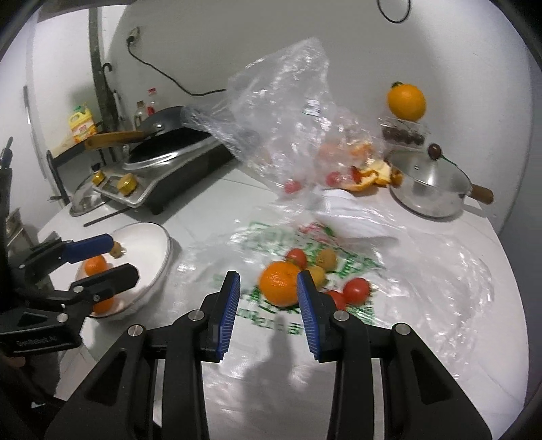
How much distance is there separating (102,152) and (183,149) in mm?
1014

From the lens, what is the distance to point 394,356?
53mm

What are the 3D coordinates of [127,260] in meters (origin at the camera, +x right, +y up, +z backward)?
(-0.215, -0.059, -0.264)

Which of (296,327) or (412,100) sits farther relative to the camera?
(412,100)

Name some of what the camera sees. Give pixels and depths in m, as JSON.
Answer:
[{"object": "white table", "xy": [210, 200], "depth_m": 0.385}, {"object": "white plate", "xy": [159, 244], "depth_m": 0.266}, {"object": "flattened printed plastic bag", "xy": [339, 271], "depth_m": 0.222}]

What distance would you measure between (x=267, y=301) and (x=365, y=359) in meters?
0.161

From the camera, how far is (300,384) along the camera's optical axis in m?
0.133

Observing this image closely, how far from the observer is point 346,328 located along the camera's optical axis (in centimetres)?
6.8

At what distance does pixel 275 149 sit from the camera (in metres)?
0.340

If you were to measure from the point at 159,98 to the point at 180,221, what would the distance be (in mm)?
645

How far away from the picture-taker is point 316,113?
0.309 meters

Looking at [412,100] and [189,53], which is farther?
[189,53]

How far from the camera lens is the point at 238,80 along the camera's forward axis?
0.256 m

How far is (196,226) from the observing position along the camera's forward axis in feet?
1.059

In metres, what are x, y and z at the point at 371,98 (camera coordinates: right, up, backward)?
(0.281, 0.335, -0.445)

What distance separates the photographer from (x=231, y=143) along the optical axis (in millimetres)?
414

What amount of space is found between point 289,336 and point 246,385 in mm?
61

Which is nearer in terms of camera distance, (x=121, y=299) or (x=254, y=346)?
(x=254, y=346)
